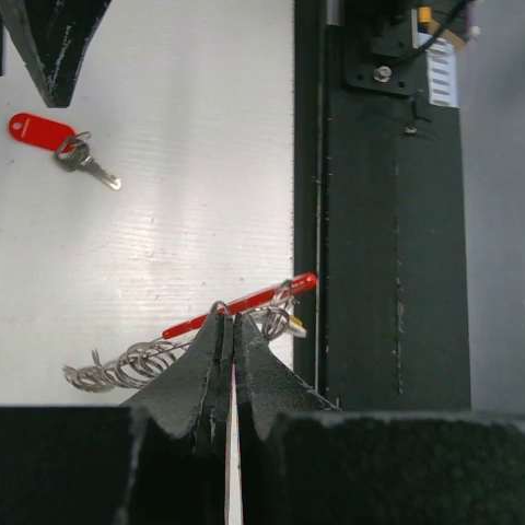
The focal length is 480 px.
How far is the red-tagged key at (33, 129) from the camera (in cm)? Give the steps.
Actual size ~ 4.1 cm
Edge pixels: (9, 122), (64, 139)
Size in pixels = sqrt((64 - 9)**2 + (139 - 122)**2) = 58 px
Depth = focal length * actual size / size in pixels = 480 * 4.1 / 58 = 33.9 cm
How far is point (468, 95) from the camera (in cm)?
44.3
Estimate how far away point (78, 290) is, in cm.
33.9
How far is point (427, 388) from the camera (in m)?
0.383
